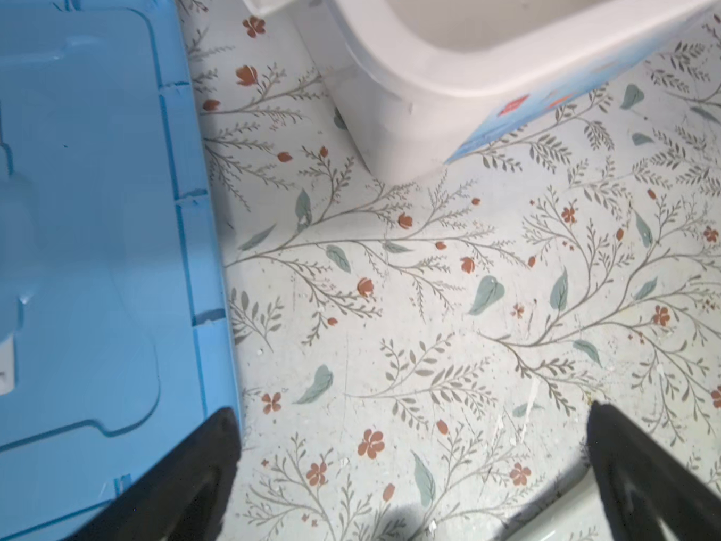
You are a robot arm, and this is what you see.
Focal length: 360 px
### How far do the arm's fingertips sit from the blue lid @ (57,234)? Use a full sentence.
From the end effector fingertips to the blue lid @ (57,234) it is 25.1 cm.

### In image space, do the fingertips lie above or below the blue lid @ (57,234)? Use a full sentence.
The fingertips appear below the blue lid @ (57,234) in the frame.

